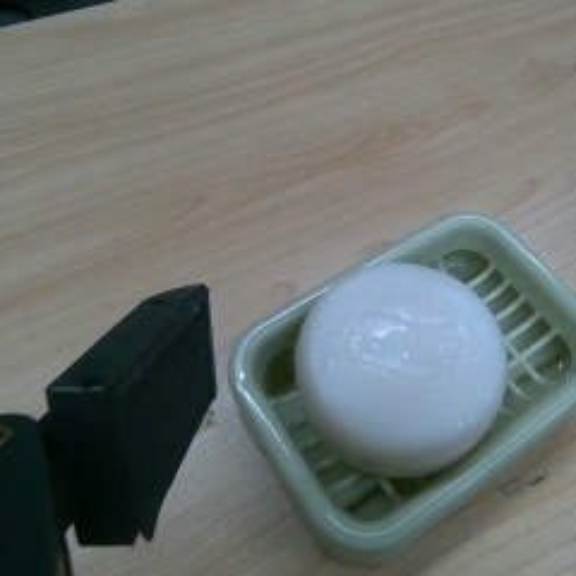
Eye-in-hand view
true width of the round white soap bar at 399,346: 6 centimeters.
